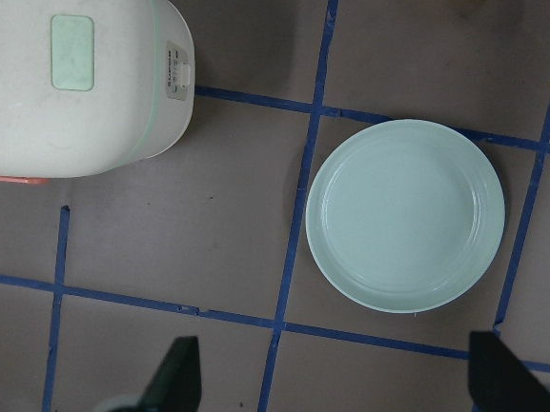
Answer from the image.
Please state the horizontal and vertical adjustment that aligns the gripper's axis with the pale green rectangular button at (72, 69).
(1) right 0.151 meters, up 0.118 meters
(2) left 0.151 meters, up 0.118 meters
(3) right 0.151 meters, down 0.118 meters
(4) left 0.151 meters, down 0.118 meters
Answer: 2
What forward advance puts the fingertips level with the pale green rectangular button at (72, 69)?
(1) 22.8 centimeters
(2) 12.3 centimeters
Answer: 2
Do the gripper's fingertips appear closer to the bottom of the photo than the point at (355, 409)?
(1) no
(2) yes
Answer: 1
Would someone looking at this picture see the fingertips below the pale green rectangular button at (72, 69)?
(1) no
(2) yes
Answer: 2
